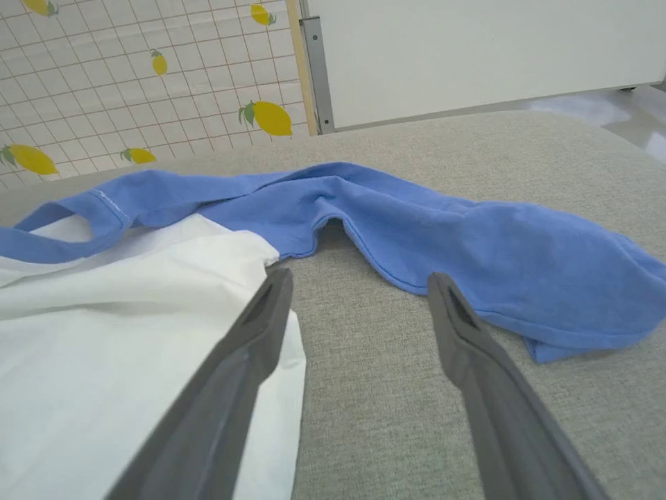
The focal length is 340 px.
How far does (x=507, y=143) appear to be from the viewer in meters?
0.31

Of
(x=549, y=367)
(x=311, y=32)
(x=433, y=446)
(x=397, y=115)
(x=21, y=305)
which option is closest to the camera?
(x=433, y=446)

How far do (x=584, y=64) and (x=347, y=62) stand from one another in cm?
72.6

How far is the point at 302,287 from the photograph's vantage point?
194mm

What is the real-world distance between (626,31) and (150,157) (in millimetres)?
1368

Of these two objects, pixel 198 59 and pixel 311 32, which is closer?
pixel 198 59

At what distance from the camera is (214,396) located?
0.07 metres

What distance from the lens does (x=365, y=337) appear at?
16.6 centimetres

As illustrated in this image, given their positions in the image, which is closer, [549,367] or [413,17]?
[549,367]

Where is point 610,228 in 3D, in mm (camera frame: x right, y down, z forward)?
(184, -14, 215)

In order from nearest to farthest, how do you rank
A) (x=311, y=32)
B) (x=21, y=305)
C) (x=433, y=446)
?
1. (x=433, y=446)
2. (x=21, y=305)
3. (x=311, y=32)

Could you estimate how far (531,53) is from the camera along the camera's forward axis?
3.097 ft

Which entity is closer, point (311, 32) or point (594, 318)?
point (594, 318)

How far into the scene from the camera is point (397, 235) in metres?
0.20

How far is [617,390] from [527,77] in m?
1.12

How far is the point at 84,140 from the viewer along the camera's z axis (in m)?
0.81

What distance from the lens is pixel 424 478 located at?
0.12 metres

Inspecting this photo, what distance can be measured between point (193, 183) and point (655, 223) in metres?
0.32

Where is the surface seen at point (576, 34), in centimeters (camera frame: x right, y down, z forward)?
(69.7, -61.6, 91.9)

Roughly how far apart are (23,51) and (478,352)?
3.206 feet

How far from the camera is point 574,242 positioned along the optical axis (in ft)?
0.48

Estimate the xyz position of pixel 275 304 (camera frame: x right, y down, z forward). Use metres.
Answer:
(-0.014, 0.014, 0.088)

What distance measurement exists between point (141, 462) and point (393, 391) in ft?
0.36
